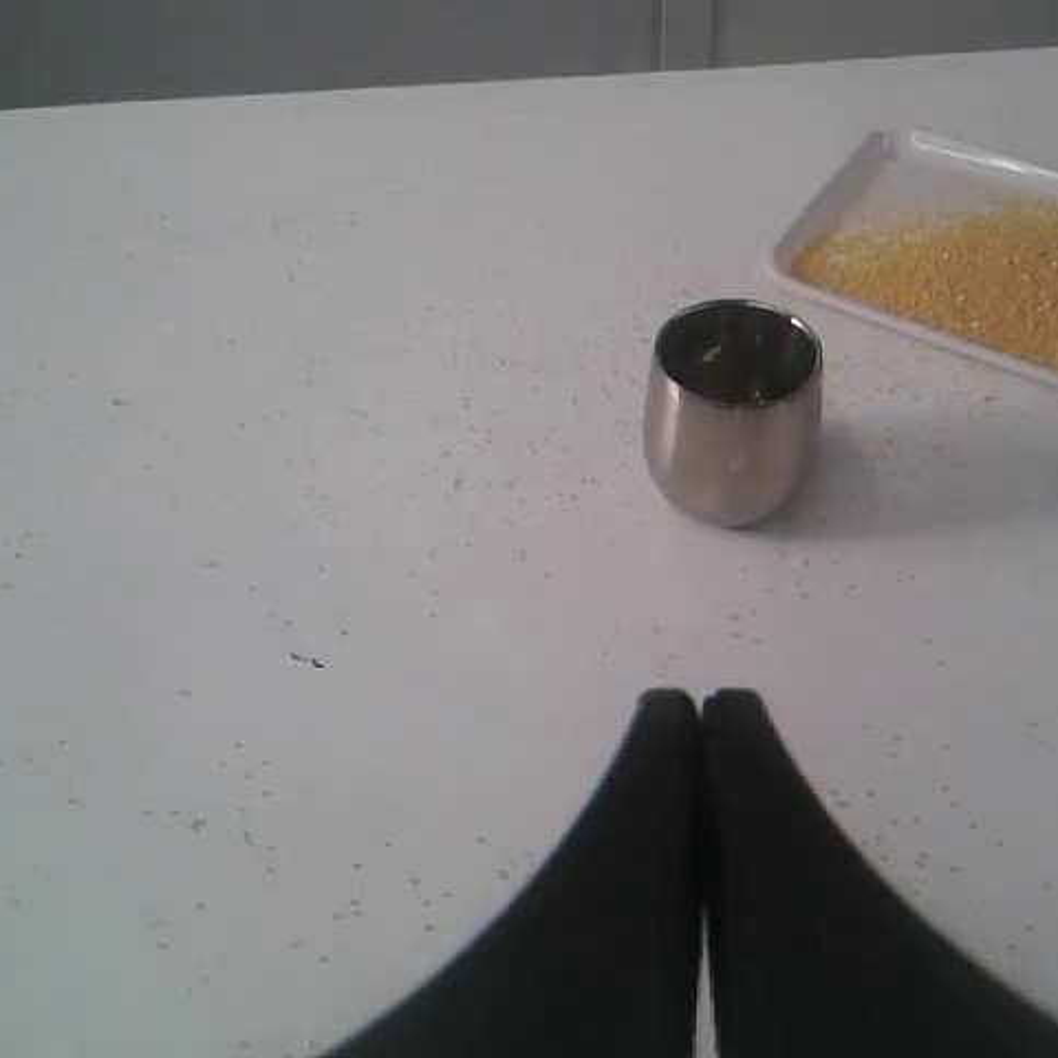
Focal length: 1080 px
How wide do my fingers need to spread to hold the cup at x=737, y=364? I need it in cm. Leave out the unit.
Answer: 7.0
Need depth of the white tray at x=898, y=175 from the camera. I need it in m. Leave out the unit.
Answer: 0.683
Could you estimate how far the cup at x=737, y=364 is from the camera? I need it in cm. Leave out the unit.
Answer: 46.6
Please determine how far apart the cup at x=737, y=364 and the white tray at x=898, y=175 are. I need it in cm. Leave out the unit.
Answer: 28.2
